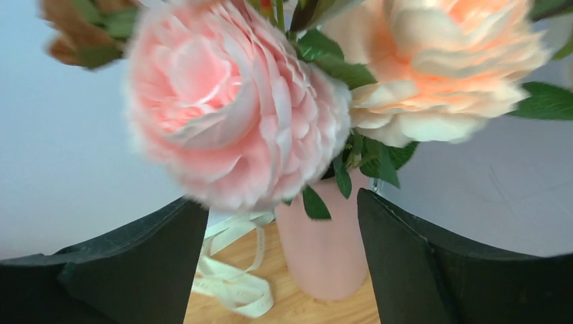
What is the depth gap between the gripper fingertips and the vase, along the approach direction only in centimeters?
4.7
Lateral shift needed to align the end effector with the vase in centimeters? Count right as positive.
4.9
